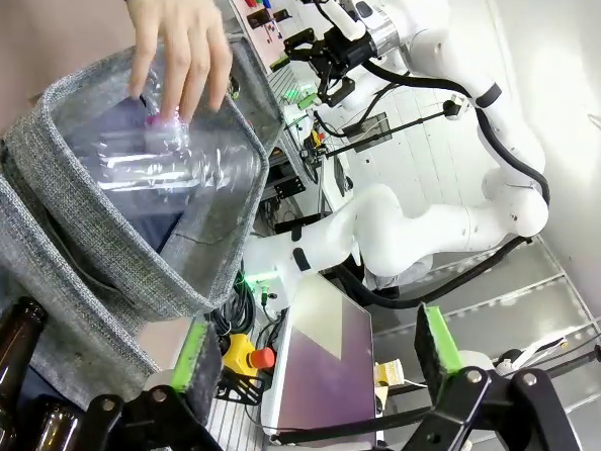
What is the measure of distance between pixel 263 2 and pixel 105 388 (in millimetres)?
2264

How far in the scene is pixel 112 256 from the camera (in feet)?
0.80

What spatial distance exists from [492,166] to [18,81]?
392.9cm

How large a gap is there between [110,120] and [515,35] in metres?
3.32

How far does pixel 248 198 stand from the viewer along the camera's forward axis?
1.435ft

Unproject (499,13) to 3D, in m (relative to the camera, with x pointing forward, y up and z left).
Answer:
(2.572, 1.913, -1.789)

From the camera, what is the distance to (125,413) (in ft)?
0.29

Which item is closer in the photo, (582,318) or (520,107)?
(582,318)

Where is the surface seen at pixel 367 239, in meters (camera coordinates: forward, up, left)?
(0.750, -0.028, -0.139)

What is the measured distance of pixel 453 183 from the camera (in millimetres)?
3584

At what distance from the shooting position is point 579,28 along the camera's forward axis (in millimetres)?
1599

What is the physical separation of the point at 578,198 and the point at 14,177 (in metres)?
3.23

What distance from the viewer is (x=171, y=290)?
0.874ft

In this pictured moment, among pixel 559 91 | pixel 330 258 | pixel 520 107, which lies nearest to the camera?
pixel 330 258

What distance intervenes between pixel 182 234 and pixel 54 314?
222mm

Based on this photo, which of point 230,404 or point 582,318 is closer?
point 230,404

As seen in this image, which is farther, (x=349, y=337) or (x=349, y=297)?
(x=349, y=297)

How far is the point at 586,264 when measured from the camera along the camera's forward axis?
7.843 feet

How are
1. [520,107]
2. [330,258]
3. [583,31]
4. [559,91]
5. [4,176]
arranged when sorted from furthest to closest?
[520,107] > [559,91] > [583,31] > [330,258] > [4,176]

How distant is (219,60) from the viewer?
28.7cm

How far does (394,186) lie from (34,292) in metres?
3.66

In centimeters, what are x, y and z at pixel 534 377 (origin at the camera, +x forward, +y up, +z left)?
(8.3, -4.3, -6.7)

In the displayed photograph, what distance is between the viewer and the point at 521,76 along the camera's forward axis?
2679 mm
